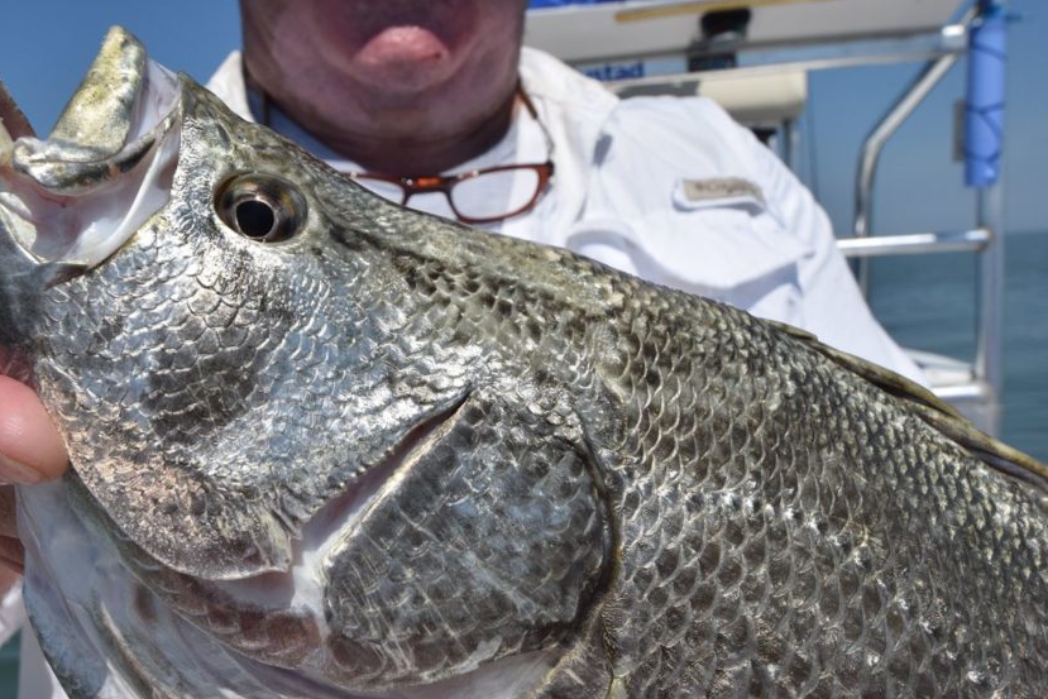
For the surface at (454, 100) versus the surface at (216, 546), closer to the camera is the surface at (216, 546).
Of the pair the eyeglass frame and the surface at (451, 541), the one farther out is the eyeglass frame.
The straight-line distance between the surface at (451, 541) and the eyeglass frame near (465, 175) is 37 centimeters.
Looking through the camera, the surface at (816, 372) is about 43 centimeters away.
